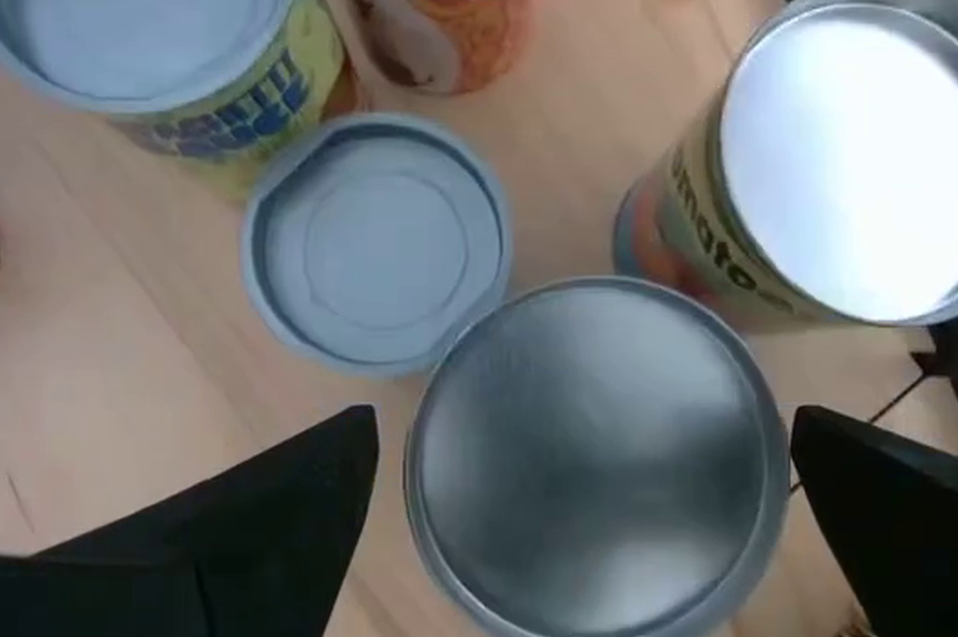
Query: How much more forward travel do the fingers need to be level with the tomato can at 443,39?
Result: 124 millimetres
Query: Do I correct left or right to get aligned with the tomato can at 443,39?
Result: Left
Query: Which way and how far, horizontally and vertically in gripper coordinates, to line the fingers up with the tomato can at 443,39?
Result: Left by 43 millimetres / up by 77 millimetres
